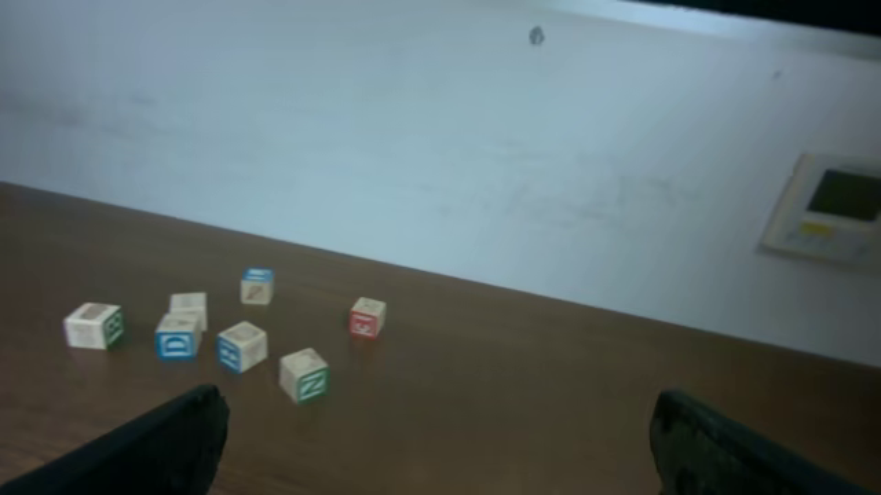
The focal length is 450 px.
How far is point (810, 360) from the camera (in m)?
0.60
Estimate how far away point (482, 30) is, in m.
0.53
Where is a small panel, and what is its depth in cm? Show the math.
Position in the image: (833, 206)
Edge pixels: (818, 257), (838, 158)
Size in the image = √((838 − 818)² + (257 − 158)²) = 101 px
True size ≈ 12.6 cm
Distance from the camera = focal length × true size / size in the image = 450 × 12.6 / 101 = 56.1 cm
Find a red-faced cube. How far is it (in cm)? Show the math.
Position in the image: (366, 319)
Edge pixels: (363, 336), (370, 299)
Size in the image = √((370 − 363)² + (336 − 299)²) = 38 px
True size ≈ 4.1 cm
Distance from the camera = focal length × true size / size in the image = 450 × 4.1 / 38 = 48.6 cm
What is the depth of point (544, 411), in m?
0.42
